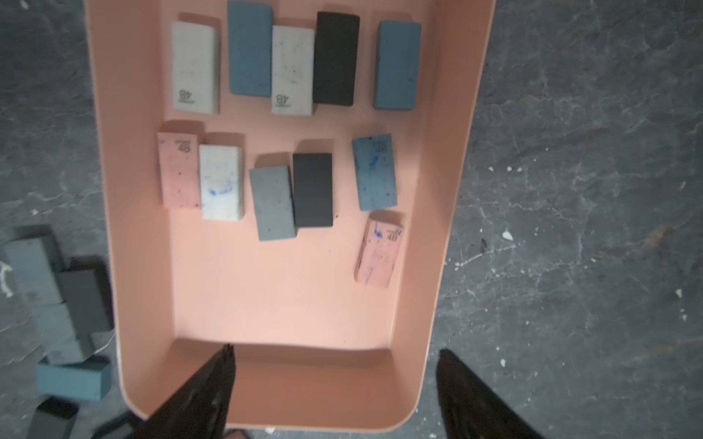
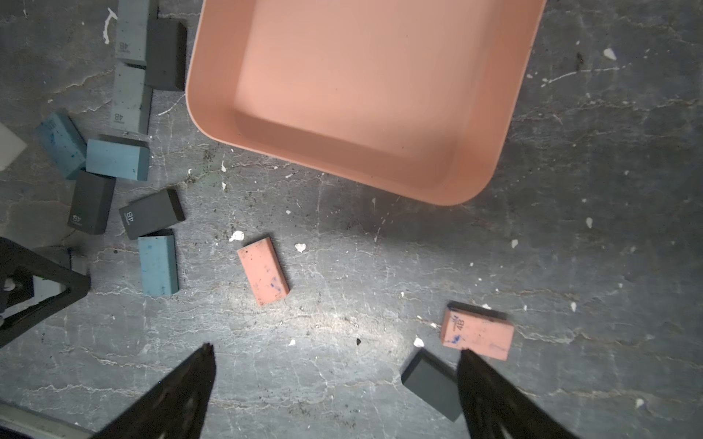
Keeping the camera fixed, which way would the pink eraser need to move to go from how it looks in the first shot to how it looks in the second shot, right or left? Left
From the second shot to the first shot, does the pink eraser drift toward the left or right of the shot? Right
